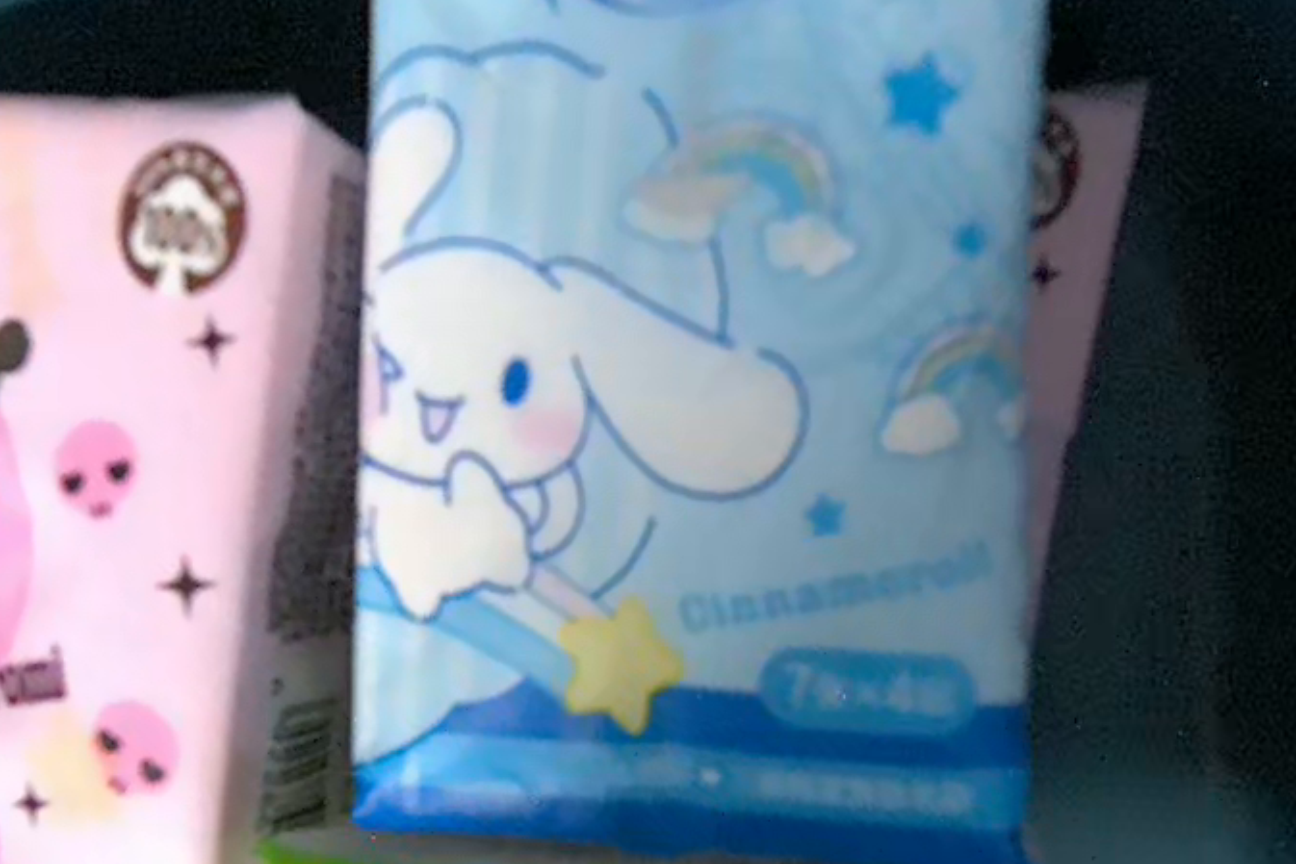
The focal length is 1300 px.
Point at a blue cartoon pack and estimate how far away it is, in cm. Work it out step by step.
Position in the image: (692, 549)
Edges: (367, 283), (1025, 305)
Apparent span = √((1025 - 367)² + (305 - 283)²) = 658 px
Real span ≈ 4.8 cm
Distance from the camera = focal length · real span / apparent span = 1300 · 4.8 / 658 = 9.5 cm
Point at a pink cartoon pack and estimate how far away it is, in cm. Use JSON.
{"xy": [64, 612], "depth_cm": 10.7}
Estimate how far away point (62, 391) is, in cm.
10.6
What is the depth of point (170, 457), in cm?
10.3
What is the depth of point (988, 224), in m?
0.09
